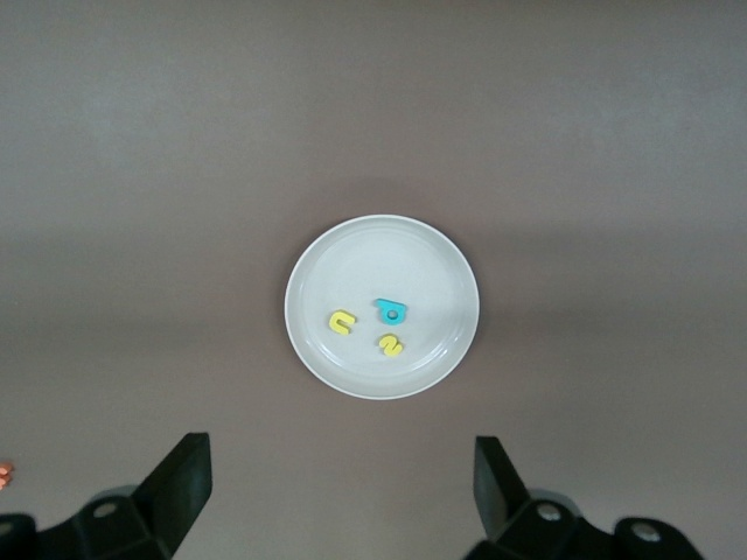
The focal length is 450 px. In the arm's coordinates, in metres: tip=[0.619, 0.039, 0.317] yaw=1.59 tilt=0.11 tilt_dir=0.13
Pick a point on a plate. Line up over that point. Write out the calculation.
Plate: pixel (382, 300)
Spot straight below the gripper: (359, 272)
Error right in the picture ≈ 0.023 m
Error up in the picture ≈ -0.030 m
Picture right, in the arm's axes = (cos(yaw), sin(yaw)) = (cos(1.59), sin(1.59)) = (-0.019, 1.000)
Picture up, in the arm's axes = (-sin(yaw), cos(yaw)) = (-1.000, -0.019)
Move = error right × picture right + error up × picture up = 0.023 × (-0.019, 1.000) + (-0.030) × (-1.000, -0.019) = (0.030, 0.024) m
Target = tip + move = (0.619, 0.039) + (0.030, 0.024) = (0.649, 0.063) m
Length of the move = √(0.030² + 0.024²) = 0.038 m
Lined up before moving (within 0.02 m)? 0.038 ≥ 0.02, so no
